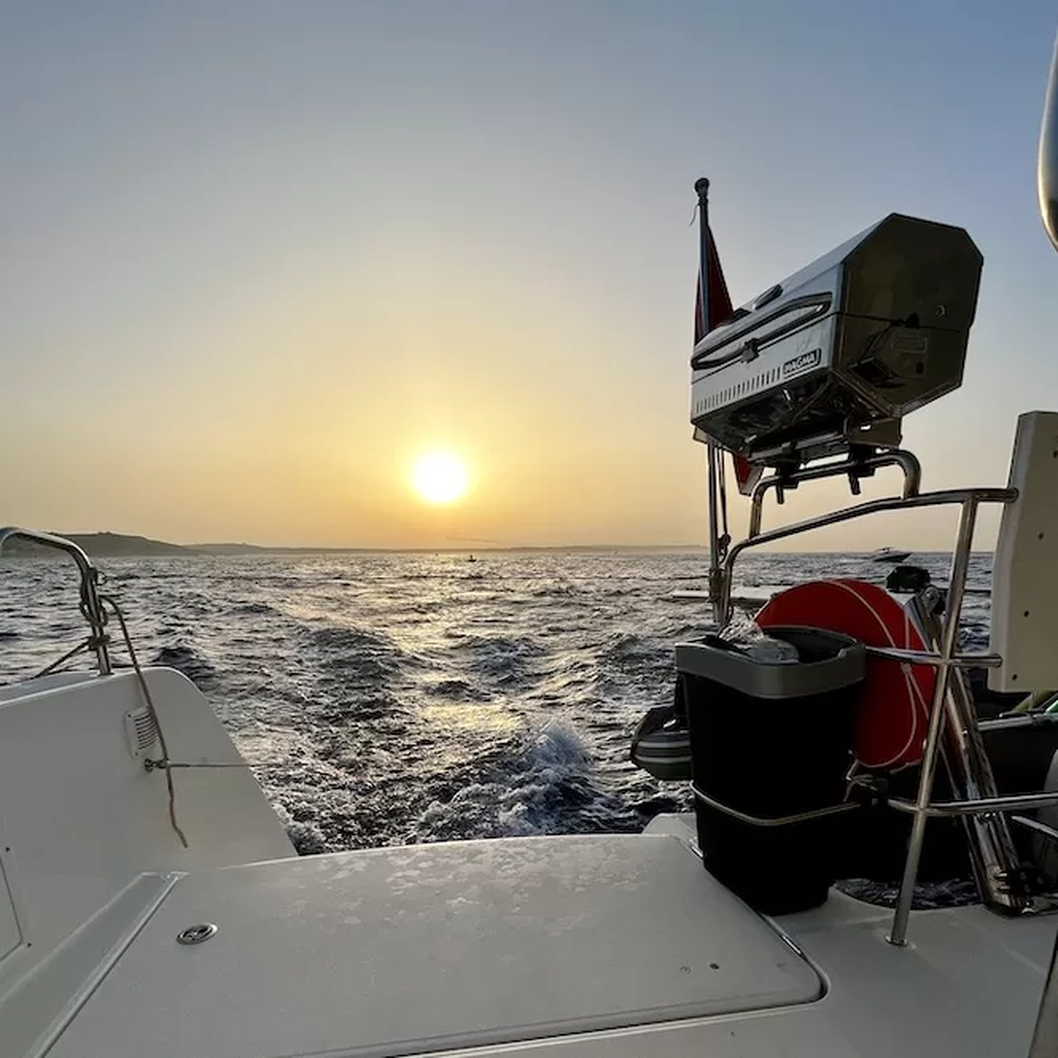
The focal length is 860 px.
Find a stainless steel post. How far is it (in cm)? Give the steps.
Pixel: (936, 718)
Opposite edges: (898, 944), (971, 495)
Apparent span = √((971 - 898)² + (944 - 495)²) = 455 px
Actual span ≈ 57.4 cm
Depth = focal length · actual span / apparent span = 860 · 57.4 / 455 = 108.5 cm
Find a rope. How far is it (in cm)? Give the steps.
Pixel: (153, 716)
Opposite edges: (108, 595), (185, 847)
Apparent span = √((185 - 108)² + (847 - 595)²) = 264 px
Actual span ≈ 45.0 cm
Depth = focal length · actual span / apparent span = 860 · 45.0 / 264 = 146.6 cm
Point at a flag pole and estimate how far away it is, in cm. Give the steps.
Pixel: (710, 444)
Opposite edges: (704, 177), (719, 626)
Apparent span = √((719 - 704)² + (626 - 177)²) = 449 px
Actual span ≈ 86.2 cm
Depth = focal length · actual span / apparent span = 860 · 86.2 / 449 = 165.1 cm
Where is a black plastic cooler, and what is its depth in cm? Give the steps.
Pixel: (772, 761)
Opposite edges: (769, 914), (778, 627)
Apparent span = √((778 - 769)² + (914 - 627)²) = 287 px
Actual span ≈ 38.8 cm
Depth = focal length · actual span / apparent span = 860 · 38.8 / 287 = 116.3 cm
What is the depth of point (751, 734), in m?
1.143
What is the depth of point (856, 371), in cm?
122.2
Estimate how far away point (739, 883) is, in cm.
121.5
